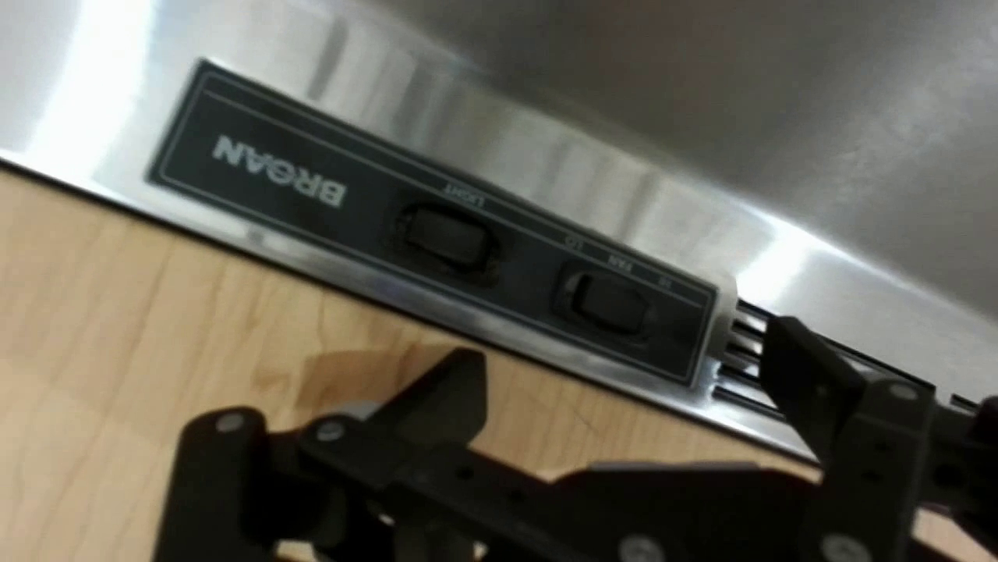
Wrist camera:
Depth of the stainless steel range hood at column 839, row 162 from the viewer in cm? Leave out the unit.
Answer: 14.7
